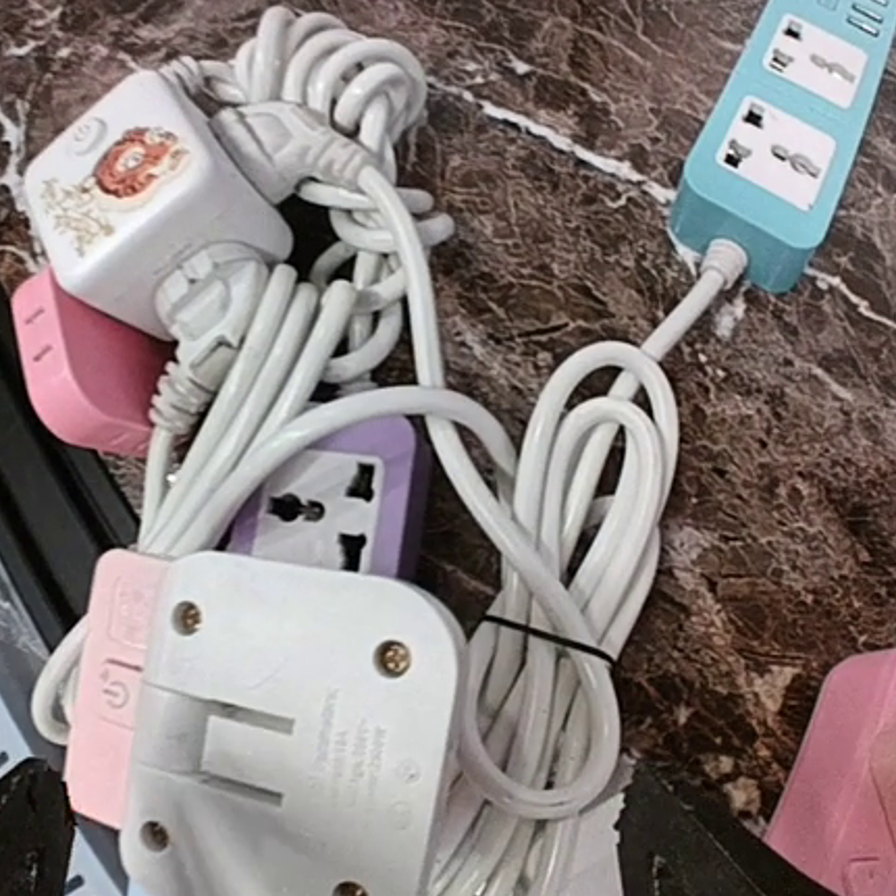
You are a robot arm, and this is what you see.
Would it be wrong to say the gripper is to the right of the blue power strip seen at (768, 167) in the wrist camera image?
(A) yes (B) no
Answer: A
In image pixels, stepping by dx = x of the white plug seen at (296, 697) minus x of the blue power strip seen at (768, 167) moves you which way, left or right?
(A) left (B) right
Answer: A
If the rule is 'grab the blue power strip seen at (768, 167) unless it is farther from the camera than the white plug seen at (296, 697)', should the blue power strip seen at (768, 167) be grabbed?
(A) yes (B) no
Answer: B
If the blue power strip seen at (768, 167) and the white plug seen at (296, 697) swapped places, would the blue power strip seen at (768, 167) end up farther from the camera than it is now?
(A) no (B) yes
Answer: A
